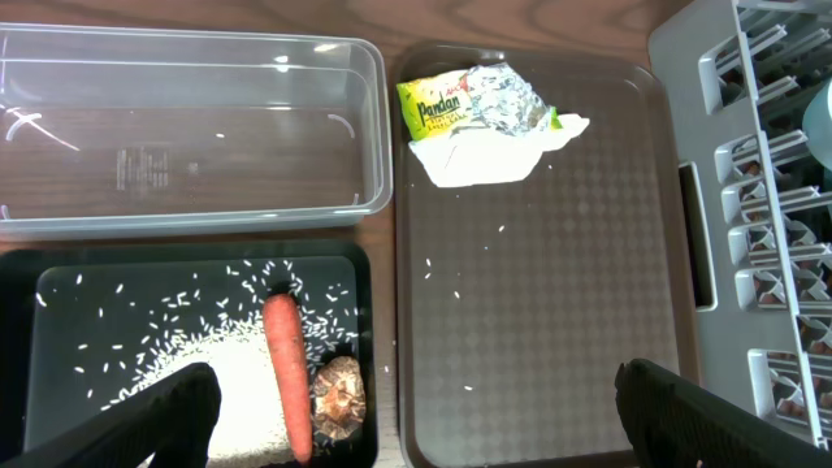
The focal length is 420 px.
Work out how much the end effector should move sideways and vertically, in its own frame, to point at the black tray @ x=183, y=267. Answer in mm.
194mm left; 105mm down
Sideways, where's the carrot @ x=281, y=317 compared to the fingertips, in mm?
108mm left
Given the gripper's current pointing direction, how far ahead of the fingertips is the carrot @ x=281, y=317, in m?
Approx. 0.197m
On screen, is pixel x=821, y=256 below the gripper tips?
No
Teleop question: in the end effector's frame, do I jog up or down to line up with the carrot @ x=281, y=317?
Down
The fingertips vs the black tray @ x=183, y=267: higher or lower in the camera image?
Lower
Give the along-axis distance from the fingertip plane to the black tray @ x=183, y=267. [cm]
Approx. 22.9cm
